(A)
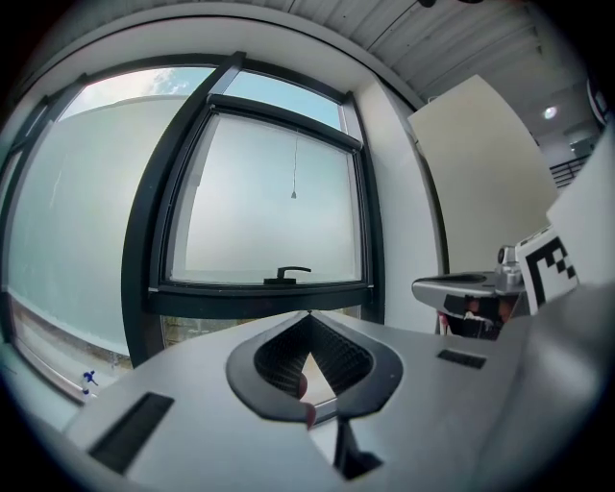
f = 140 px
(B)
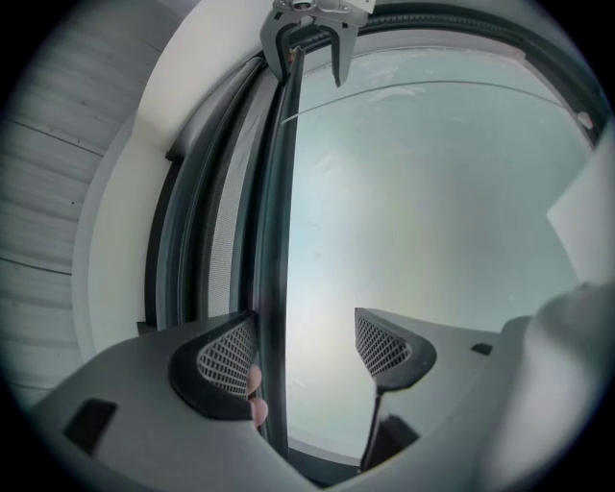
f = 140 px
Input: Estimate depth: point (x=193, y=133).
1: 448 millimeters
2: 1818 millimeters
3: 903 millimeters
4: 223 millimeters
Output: 1
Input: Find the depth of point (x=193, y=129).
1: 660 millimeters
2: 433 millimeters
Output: 2
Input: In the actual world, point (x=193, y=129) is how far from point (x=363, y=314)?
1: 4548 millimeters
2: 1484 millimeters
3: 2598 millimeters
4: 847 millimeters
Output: 4
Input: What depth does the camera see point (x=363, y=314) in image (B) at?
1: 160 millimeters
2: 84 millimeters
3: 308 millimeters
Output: 2
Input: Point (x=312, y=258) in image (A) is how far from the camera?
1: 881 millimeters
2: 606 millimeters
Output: 2
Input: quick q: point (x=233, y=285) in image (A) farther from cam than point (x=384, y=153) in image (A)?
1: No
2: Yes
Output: 1
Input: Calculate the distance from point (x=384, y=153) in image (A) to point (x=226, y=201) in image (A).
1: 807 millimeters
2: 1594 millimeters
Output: 1
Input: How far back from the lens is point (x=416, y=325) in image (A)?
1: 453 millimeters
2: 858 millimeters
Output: 1
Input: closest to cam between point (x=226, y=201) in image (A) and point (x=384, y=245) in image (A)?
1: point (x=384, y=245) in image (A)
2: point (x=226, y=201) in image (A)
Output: 2
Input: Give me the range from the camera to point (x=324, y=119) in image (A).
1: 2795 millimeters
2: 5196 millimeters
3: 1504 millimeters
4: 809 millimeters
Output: 4
